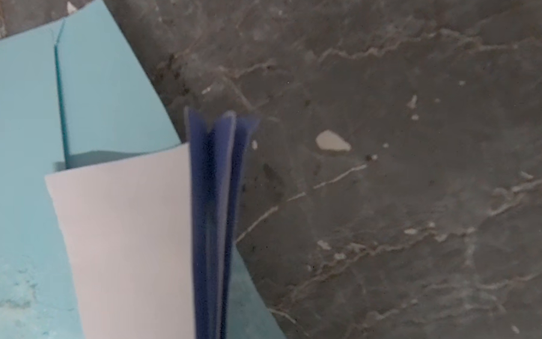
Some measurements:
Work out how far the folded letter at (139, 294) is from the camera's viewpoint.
11.6 centimeters
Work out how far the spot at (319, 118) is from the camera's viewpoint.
11.9 centimeters
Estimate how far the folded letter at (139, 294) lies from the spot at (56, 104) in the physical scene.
6.1 centimeters
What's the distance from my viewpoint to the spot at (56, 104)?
12.0 centimeters
